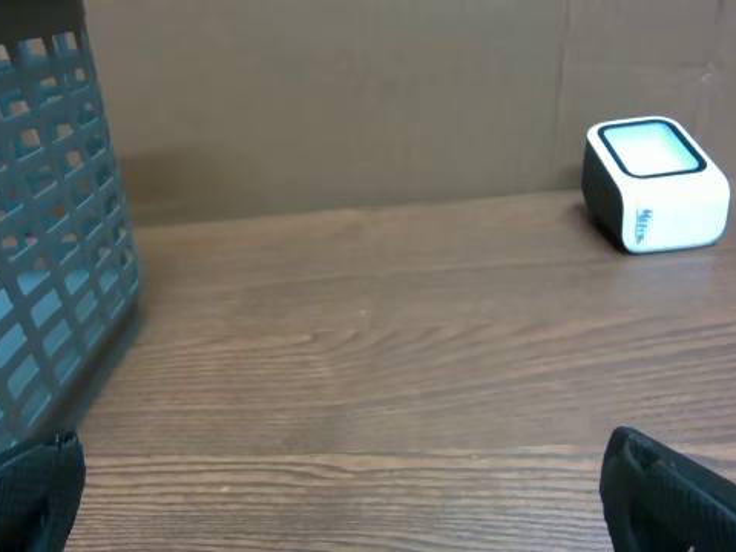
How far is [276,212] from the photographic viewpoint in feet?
2.108

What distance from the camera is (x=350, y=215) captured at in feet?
1.993

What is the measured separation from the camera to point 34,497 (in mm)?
75

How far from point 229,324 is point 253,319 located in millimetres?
22

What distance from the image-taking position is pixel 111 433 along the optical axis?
331 millimetres

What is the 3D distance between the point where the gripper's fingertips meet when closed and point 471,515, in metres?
0.199

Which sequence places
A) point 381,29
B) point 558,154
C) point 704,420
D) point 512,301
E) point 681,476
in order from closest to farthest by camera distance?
point 681,476 → point 704,420 → point 512,301 → point 381,29 → point 558,154

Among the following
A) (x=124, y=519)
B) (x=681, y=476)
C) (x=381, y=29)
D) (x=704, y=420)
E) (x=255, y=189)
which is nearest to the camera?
(x=681, y=476)

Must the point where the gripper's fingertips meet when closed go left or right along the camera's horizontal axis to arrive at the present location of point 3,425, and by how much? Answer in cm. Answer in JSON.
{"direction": "left", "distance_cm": 19.3}

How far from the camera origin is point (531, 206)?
1.894 ft

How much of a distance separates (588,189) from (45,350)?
0.501 metres

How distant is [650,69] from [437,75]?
222 mm

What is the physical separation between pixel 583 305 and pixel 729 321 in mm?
96

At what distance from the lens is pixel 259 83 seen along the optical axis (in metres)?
0.575

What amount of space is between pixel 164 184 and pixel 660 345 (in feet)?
1.916

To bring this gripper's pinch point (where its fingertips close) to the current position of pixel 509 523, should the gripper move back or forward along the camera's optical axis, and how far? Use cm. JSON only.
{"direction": "forward", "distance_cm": 16.1}

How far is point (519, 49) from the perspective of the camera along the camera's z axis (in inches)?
21.21

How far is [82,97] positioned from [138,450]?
9.67 inches

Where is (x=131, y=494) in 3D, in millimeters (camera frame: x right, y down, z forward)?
(-142, 131, 288)

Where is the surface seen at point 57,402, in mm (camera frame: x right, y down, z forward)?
(-201, 82, 308)

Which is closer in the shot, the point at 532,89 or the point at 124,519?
the point at 124,519

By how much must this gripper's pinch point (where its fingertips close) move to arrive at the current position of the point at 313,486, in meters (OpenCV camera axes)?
(-0.024, 0.087, 0.188)

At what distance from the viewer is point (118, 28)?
21.82 inches

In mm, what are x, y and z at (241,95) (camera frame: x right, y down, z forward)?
(-151, -215, 584)

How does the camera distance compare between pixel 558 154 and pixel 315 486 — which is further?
pixel 558 154

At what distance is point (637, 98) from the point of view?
0.556 meters
